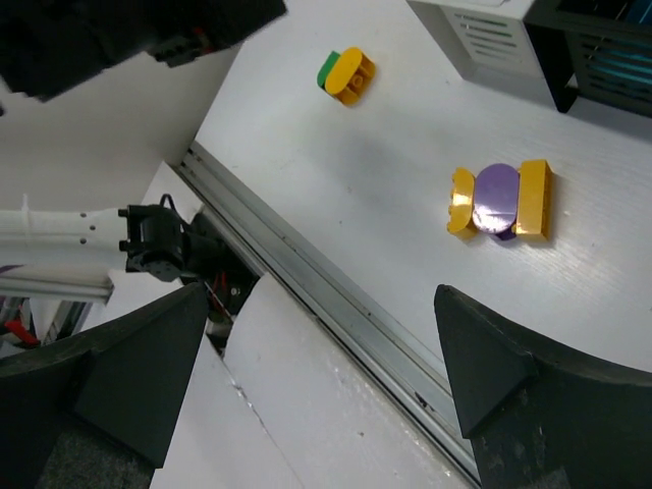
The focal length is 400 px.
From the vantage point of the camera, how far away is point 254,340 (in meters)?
0.526

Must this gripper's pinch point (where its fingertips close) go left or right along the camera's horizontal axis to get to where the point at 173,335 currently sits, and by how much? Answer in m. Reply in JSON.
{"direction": "left", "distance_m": 0.043}

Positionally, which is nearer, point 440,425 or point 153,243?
point 440,425

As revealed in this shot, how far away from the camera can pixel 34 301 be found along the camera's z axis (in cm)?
108.4

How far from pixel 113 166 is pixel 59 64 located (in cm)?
51.9

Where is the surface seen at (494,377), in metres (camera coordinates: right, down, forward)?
(0.038, 0.032, 0.094)

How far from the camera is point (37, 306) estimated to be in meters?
1.067

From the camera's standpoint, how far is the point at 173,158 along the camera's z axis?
783mm

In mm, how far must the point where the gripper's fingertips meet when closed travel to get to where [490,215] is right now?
241

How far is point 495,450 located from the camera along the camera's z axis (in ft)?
0.305

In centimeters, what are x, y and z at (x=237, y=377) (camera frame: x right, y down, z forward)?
(-13.1, 18.4, 53.9)

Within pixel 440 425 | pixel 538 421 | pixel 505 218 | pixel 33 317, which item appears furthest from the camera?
pixel 33 317

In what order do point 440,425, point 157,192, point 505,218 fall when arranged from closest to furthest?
1. point 505,218
2. point 440,425
3. point 157,192

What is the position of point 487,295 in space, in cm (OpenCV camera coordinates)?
(13.8, 4.9, 36.1)

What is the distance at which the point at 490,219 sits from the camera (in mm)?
341

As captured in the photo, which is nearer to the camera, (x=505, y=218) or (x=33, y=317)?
(x=505, y=218)

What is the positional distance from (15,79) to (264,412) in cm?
41.5

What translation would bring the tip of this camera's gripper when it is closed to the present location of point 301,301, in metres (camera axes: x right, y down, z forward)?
(-0.037, 0.056, 0.355)

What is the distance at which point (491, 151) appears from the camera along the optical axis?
15.17 inches

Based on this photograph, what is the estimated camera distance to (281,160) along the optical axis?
575 millimetres

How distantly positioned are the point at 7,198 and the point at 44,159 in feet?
0.282

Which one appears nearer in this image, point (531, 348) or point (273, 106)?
point (531, 348)

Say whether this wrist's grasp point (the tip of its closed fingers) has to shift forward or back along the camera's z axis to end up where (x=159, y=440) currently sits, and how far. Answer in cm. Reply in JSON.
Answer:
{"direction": "back", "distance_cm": 3.9}

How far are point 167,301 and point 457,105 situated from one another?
1.257 ft

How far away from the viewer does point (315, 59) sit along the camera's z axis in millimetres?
574

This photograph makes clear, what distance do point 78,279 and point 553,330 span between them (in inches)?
32.18

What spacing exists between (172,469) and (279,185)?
44.6cm
